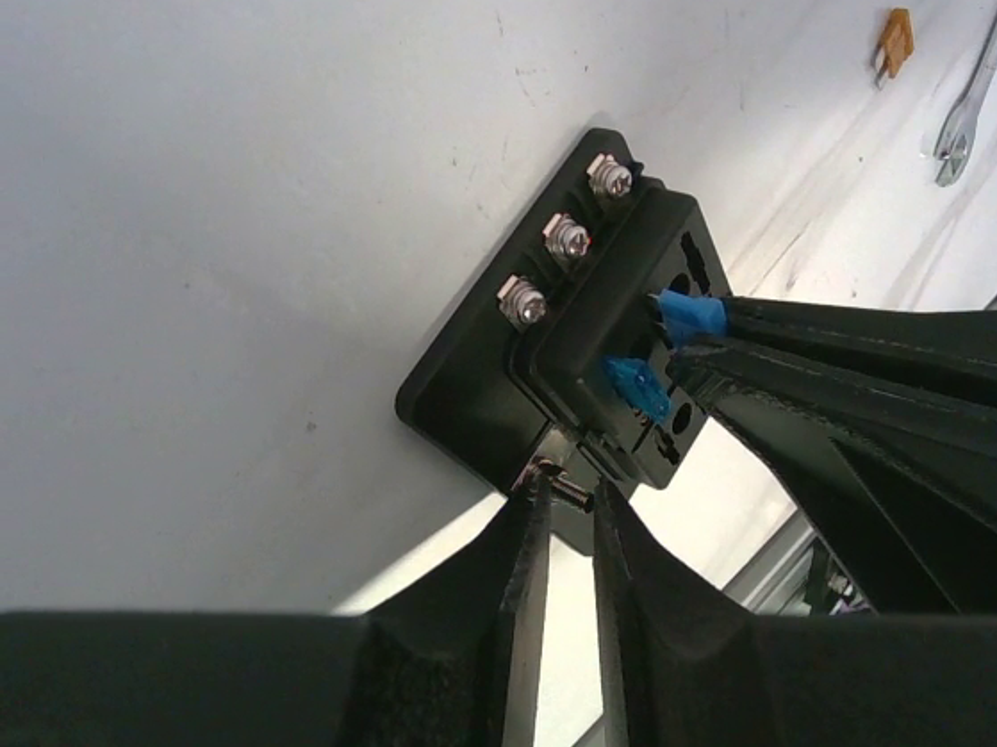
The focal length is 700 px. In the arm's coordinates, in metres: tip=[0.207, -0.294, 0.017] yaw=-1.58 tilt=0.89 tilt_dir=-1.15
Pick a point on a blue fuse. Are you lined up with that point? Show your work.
Blue fuse: pixel (632, 375)
Where the gripper would land if lowered vertically: (529, 480)
Offset right in the picture ~ 0.013 m
Offset up in the picture ~ 0.027 m
Picture right, in the arm's axes = (cos(yaw), sin(yaw)) = (cos(-1.58), sin(-1.58)) = (-0.009, -1.000)
Picture up, in the arm's axes = (-sin(yaw), cos(yaw)) = (1.000, -0.009)
Move = offset right * picture right + offset up * picture up = 0.013 * (-0.009, -1.000) + 0.027 * (1.000, -0.009) = (0.027, -0.013) m
Goal = tip + move = (0.207, -0.294) + (0.027, -0.013) = (0.234, -0.307) m
Length of the move = sqrt(0.027**2 + (-0.013)**2) = 0.030 m
Lined up (within 0.02 m)? 0.030 >= 0.02, so no
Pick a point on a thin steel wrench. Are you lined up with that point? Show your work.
Thin steel wrench: pixel (956, 138)
Where the gripper would land if lowered vertically: (529, 480)
Offset right in the picture ~ 0.272 m
Offset up in the picture ~ 0.034 m
Picture right, in the arm's axes = (cos(yaw), sin(yaw)) = (cos(-1.58), sin(-1.58)) = (-0.009, -1.000)
Picture up, in the arm's axes = (-sin(yaw), cos(yaw)) = (1.000, -0.009)
Move = offset right * picture right + offset up * picture up = 0.272 * (-0.009, -1.000) + 0.034 * (1.000, -0.009) = (0.032, -0.272) m
Goal = tip + move = (0.207, -0.294) + (0.032, -0.272) = (0.239, -0.566) m
Length of the move = sqrt(0.032**2 + (-0.272)**2) = 0.274 m
Lined up (within 0.02 m)? 0.274 >= 0.02, so no
